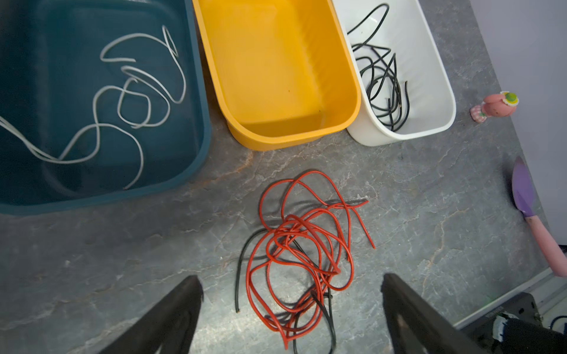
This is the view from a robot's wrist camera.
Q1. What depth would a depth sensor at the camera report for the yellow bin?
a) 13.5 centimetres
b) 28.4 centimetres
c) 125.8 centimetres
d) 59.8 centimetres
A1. b)

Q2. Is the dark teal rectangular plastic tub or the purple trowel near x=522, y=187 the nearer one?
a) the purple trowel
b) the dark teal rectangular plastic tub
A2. b)

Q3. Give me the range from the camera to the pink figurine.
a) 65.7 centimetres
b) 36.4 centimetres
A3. b)

